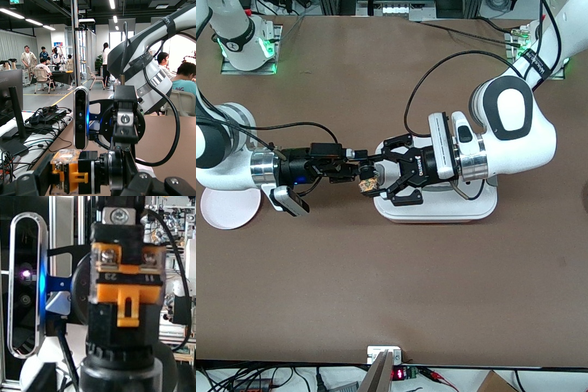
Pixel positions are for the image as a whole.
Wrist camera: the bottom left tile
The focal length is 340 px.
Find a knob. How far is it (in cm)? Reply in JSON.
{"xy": [122, 371], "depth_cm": 13.3}
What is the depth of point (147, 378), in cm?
13.5
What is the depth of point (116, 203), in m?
0.180
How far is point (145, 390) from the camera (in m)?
0.134
